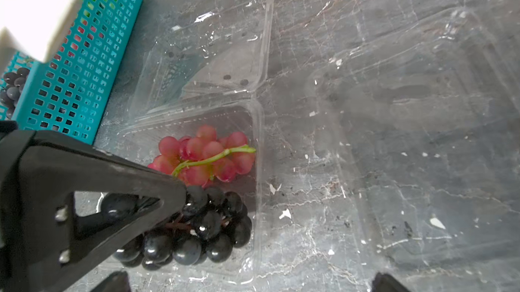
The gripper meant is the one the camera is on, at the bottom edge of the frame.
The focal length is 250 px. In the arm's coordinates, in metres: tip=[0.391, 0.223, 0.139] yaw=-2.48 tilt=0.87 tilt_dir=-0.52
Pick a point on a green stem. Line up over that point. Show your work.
Green stem: pixel (194, 163)
Spot straight below the gripper: (320, 256)
Offset right in the image ≈ -0.081 m
Offset up in the image ≈ 0.065 m
Image right, in the arm's axes = (cos(yaw), sin(yaw)) = (cos(-2.48), sin(-2.48)) = (-0.789, -0.614)
Image up, in the arm's axes = (-sin(yaw), cos(yaw)) = (0.614, -0.789)
Move = offset right * image right + offset up * image up = -0.081 * (-0.789, -0.614) + 0.065 * (0.614, -0.789) = (0.104, -0.002) m
Goal = tip + move = (0.391, 0.223) + (0.104, -0.002) = (0.495, 0.221) m
Length of the move = sqrt(0.104^2 + (-0.002)^2) = 0.104 m
Lined up before the move (within 0.02 m)? 0.104 >= 0.02, so no
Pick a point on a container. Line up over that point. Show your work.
Container: pixel (204, 75)
Spot straight below the gripper: (320, 256)
Offset right in the image ≈ -0.124 m
Offset up in the image ≈ 0.185 m
Image right, in the arm's axes = (cos(yaw), sin(yaw)) = (cos(-2.48), sin(-2.48)) = (-0.789, -0.614)
Image up, in the arm's axes = (-sin(yaw), cos(yaw)) = (0.614, -0.789)
Move = offset right * image right + offset up * image up = -0.124 * (-0.789, -0.614) + 0.185 * (0.614, -0.789) = (0.211, -0.070) m
Goal = tip + move = (0.391, 0.223) + (0.211, -0.070) = (0.602, 0.153) m
Length of the move = sqrt(0.211^2 + (-0.070)^2) = 0.222 m
Lined up before the move (within 0.02 m)? 0.222 >= 0.02, so no
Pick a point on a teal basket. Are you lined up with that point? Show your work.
Teal basket: pixel (67, 89)
Spot straight below the gripper: (320, 256)
Offset right in the image ≈ -0.280 m
Offset up in the image ≈ 0.170 m
Image right, in the arm's axes = (cos(yaw), sin(yaw)) = (cos(-2.48), sin(-2.48)) = (-0.789, -0.614)
Image up, in the arm's axes = (-sin(yaw), cos(yaw)) = (0.614, -0.789)
Move = offset right * image right + offset up * image up = -0.280 * (-0.789, -0.614) + 0.170 * (0.614, -0.789) = (0.325, 0.038) m
Goal = tip + move = (0.391, 0.223) + (0.325, 0.038) = (0.716, 0.261) m
Length of the move = sqrt(0.325^2 + 0.038^2) = 0.327 m
Lined up (within 0.02 m)? 0.327 >= 0.02, so no
